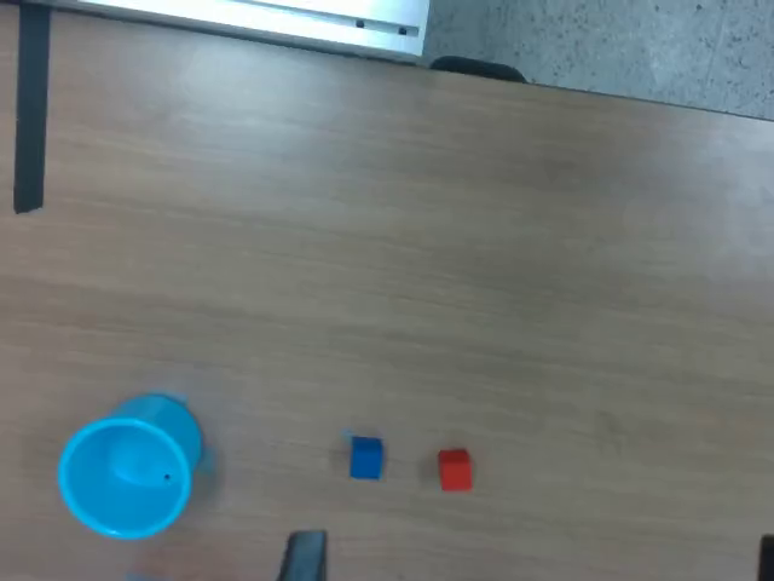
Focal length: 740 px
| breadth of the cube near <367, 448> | 2.7 centimetres |
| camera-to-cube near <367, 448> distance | 62.1 centimetres |
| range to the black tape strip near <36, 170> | 58.6 centimetres |
